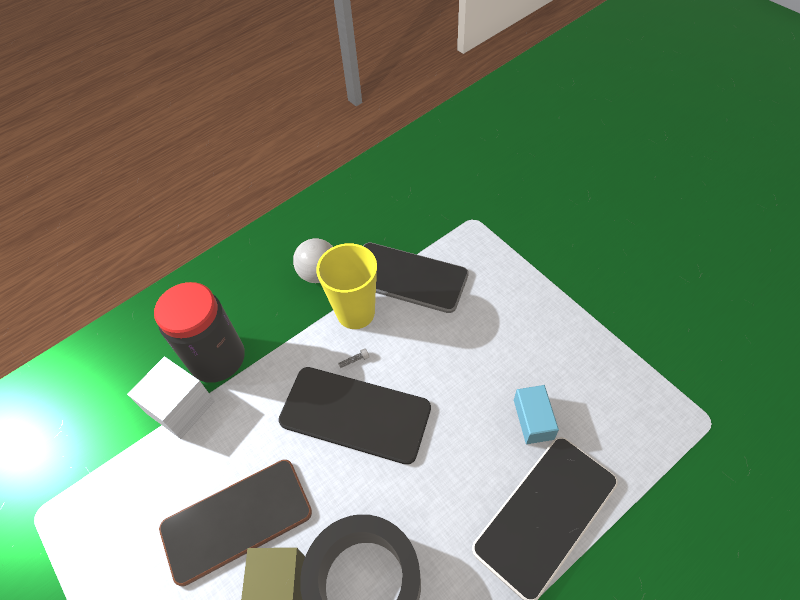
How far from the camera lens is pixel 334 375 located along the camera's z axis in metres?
0.694

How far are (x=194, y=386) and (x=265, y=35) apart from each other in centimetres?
229.5

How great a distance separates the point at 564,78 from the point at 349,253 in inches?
21.00

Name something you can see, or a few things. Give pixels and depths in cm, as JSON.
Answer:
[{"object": "cup", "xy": [348, 275], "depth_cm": 72.4}, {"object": "phone", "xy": [544, 518], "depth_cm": 59.7}]

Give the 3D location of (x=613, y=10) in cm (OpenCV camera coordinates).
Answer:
(38.4, -52.1, 107.9)

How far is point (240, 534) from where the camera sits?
1.973 ft

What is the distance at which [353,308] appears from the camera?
68.6cm

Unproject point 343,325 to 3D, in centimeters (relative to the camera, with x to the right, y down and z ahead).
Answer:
(-6.9, 3.1, 73.7)

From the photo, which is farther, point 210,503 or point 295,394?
point 295,394

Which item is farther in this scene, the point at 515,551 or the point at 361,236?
the point at 361,236

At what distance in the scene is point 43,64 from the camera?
251.4cm

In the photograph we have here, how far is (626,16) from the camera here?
106.8cm

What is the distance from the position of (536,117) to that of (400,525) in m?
0.643

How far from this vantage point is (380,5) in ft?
8.662

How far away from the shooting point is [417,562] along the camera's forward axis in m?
0.543

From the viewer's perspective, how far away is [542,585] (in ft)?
1.850

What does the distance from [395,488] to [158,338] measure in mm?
350
